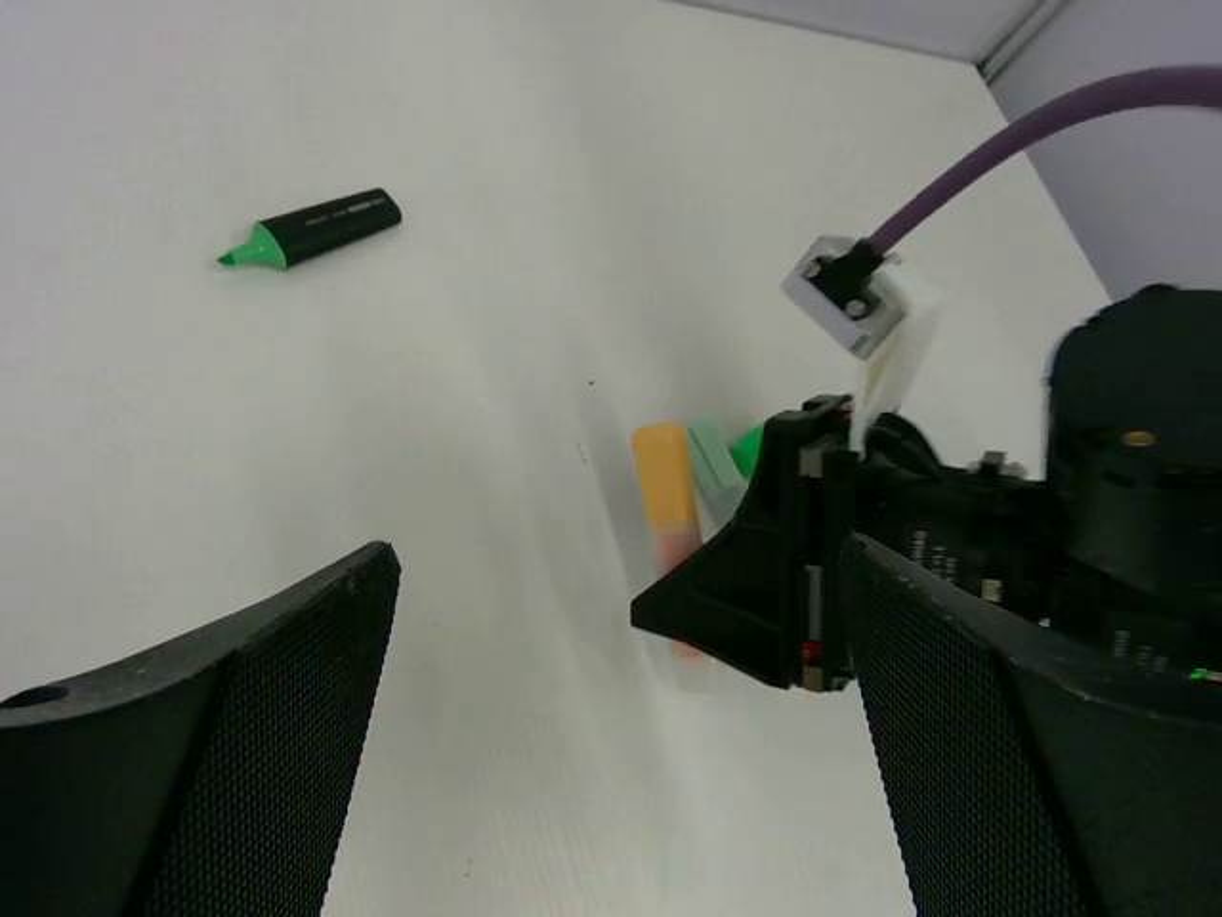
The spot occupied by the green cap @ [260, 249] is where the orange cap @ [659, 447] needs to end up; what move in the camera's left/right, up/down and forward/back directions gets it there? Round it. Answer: left by 20 cm, up by 10 cm, forward by 5 cm
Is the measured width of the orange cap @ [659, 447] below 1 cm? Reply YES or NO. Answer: NO
